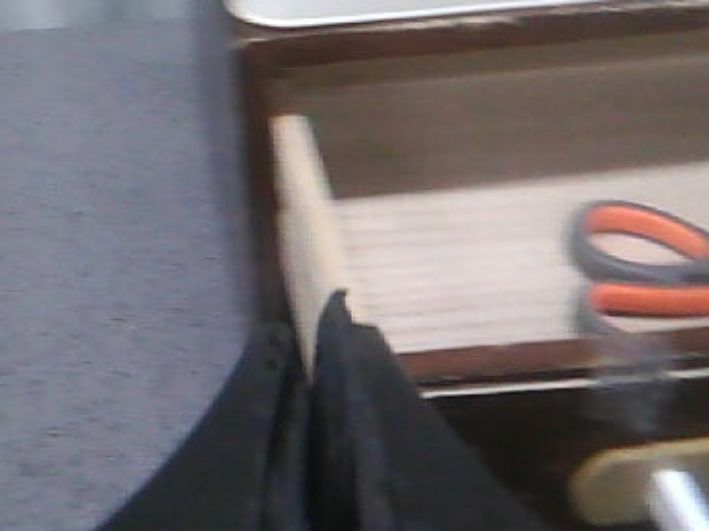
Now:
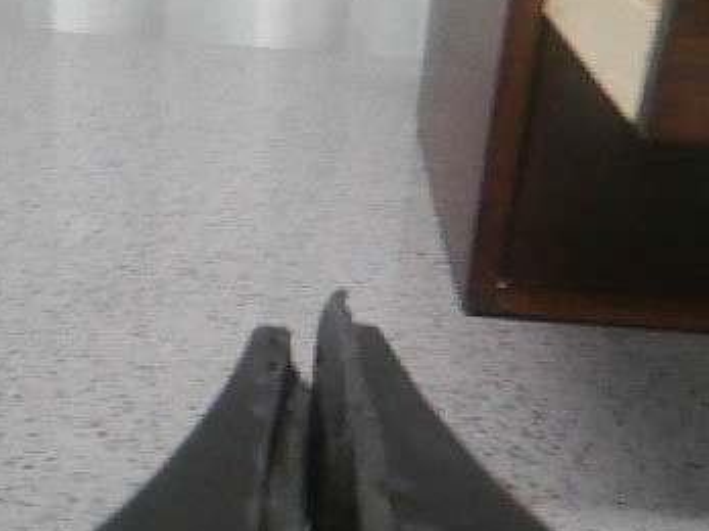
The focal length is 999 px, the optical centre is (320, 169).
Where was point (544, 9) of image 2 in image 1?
[275, 256]
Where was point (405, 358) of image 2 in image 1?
out of view
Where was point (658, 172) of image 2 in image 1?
hidden
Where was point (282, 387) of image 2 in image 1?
on the gripper
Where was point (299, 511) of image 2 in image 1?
on the gripper
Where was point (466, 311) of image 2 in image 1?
hidden
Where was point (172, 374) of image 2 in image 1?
out of view
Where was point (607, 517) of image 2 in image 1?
out of view
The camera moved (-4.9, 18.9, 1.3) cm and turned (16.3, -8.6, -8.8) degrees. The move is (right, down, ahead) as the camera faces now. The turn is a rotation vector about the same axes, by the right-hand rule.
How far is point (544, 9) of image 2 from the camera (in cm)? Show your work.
In image 1: (275, 256)
Lens distortion: small
Without the rotation = (275, 256) rotated by (-16.3, 8.6, 8.8) degrees = (391, 562)
Parallax in y = 562 - 9 = 553 px
Pixels from centre = 562 - 169 = 393 px
Depth = (focal length * move down - pixels from centre * move ahead) / parallax = (999 * 18.9 - 393 * 1.3) / 553 = (18881.1 - 510.9) / 553 = 18370.2 / 553 = 33.2 cm
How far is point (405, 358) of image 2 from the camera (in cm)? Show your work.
In image 1: out of view, so can't triangulate
Estimated depth: about 34.3 cm
